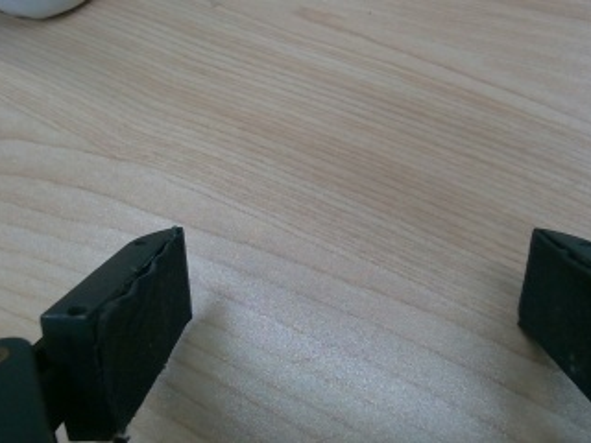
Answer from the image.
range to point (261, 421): 9.1 centimetres.
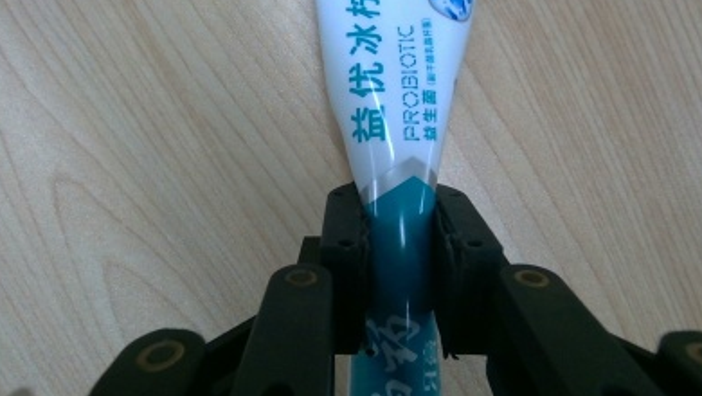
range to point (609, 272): 12.2 centimetres.
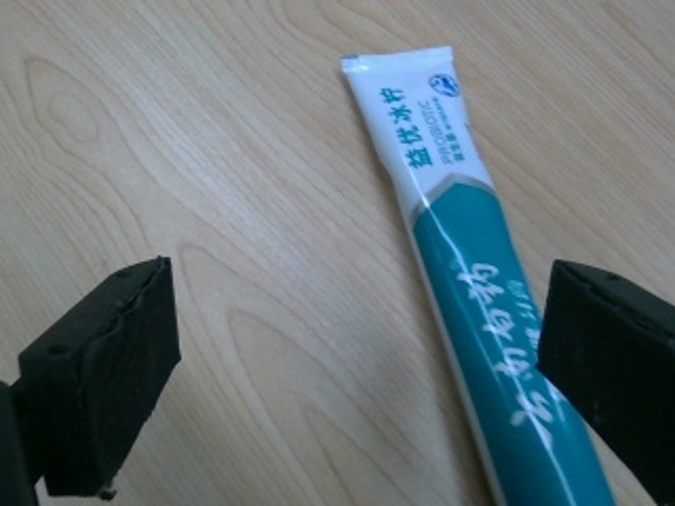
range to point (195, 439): 13.6 centimetres.
